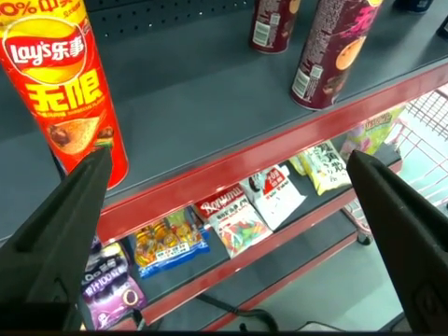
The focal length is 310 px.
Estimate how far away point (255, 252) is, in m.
0.74
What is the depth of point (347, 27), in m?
0.33
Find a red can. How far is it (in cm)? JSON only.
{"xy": [274, 15], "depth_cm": 43.7}
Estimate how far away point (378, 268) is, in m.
1.29
